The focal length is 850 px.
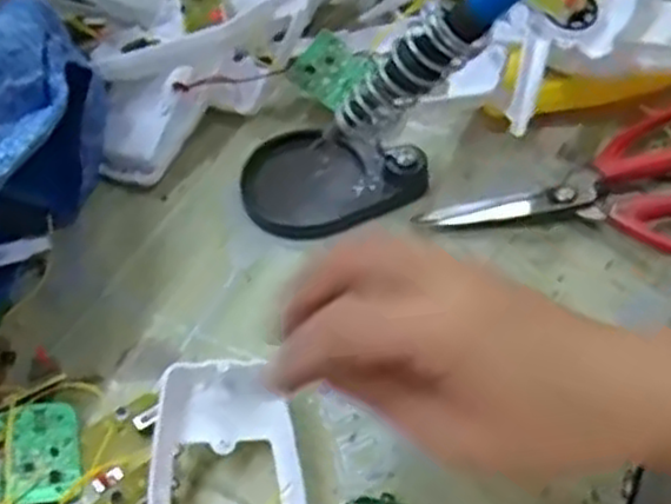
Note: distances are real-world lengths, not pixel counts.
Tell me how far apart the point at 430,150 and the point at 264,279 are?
0.389ft

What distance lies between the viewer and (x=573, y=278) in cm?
40.1

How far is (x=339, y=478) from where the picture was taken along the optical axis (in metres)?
0.347

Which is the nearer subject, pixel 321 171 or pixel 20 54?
pixel 20 54

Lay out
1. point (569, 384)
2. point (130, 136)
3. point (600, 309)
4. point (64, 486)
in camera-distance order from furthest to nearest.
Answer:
point (130, 136) > point (600, 309) > point (64, 486) > point (569, 384)

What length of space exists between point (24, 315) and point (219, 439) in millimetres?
128

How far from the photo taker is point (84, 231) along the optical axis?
1.446ft

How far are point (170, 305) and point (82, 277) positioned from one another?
0.050 m

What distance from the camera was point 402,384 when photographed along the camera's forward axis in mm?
270

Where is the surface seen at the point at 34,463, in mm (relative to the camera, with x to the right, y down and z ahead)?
(-125, 88, 350)

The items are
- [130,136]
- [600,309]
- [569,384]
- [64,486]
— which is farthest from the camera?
[130,136]

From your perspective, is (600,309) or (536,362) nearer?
(536,362)

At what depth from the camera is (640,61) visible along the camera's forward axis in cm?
42.7

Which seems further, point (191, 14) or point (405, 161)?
point (191, 14)

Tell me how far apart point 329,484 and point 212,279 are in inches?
4.91

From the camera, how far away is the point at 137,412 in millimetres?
368

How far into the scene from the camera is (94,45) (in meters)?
0.477

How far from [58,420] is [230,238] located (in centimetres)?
12.4

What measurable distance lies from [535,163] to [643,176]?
0.053 m

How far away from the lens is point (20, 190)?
419mm

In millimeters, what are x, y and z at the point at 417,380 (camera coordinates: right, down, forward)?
(26, 41, 268)

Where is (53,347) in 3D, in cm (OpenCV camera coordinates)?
(-13.2, 4.5, 39.5)

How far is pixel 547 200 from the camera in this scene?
1.364ft
